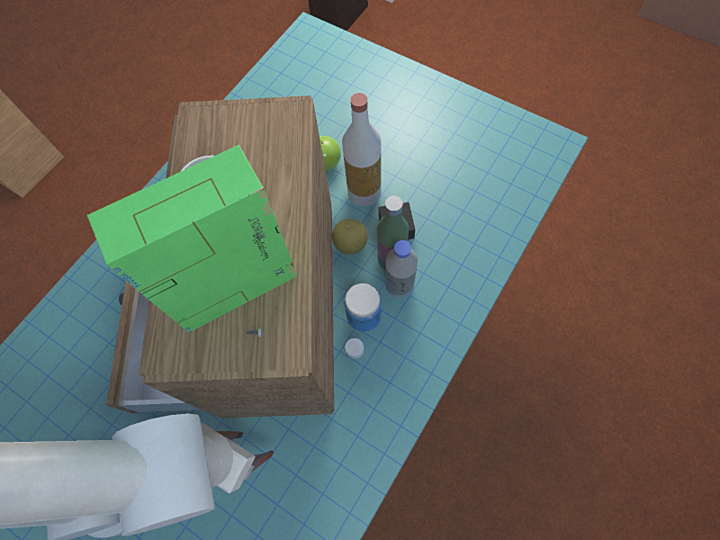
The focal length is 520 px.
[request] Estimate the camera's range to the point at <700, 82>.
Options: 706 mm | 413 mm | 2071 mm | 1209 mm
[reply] 2071 mm
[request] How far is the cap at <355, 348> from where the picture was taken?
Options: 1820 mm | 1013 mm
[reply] 1013 mm
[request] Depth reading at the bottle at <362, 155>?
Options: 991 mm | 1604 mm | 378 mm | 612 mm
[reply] 991 mm
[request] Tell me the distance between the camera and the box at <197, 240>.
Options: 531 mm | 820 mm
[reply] 531 mm
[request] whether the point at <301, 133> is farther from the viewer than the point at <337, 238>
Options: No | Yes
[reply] No
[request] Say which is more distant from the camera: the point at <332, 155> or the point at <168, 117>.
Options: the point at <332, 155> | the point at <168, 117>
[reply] the point at <168, 117>
